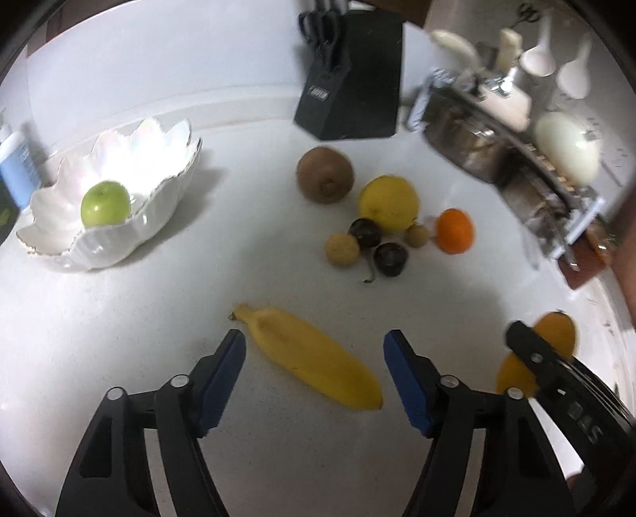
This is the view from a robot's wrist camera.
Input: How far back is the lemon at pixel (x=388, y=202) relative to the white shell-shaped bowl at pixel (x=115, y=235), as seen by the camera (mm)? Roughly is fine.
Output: around 75 millimetres
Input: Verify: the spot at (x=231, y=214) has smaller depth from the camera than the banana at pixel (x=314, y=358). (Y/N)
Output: N
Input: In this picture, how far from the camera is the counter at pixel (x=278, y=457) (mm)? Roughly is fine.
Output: around 110 millimetres
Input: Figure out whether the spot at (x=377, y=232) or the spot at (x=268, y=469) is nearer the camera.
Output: the spot at (x=268, y=469)
